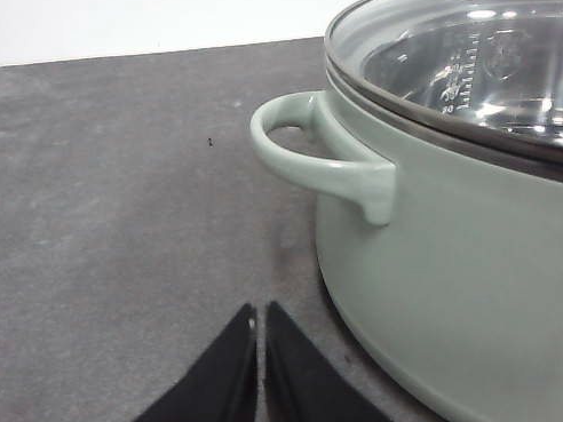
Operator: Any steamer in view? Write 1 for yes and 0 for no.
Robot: 1
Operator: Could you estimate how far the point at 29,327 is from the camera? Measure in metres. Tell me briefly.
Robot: Estimated at 0.296 m.
